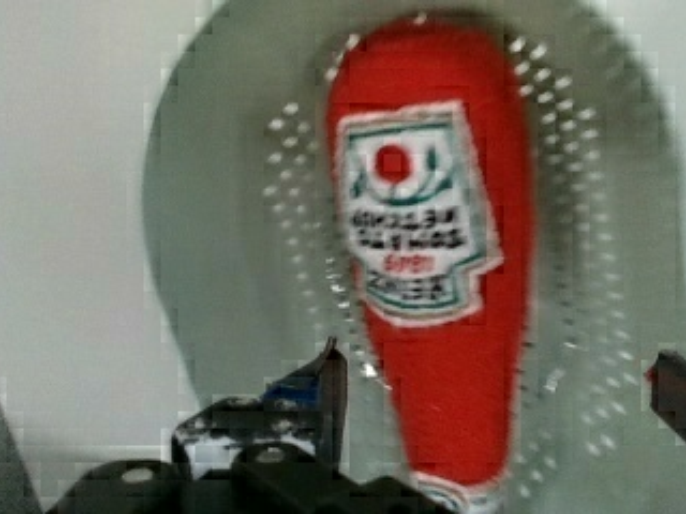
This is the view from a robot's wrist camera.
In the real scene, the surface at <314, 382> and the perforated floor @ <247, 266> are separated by 16.3 cm, point to point.
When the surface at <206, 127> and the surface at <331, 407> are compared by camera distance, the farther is the surface at <206, 127>.
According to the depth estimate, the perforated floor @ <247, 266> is 29.1 cm from the camera.
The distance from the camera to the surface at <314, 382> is 13.4 cm.
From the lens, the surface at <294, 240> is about 28.8 cm away.
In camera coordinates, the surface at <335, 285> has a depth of 28.8 cm.
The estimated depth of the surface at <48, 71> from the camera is 27.4 cm.
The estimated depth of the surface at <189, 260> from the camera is 29.0 cm.
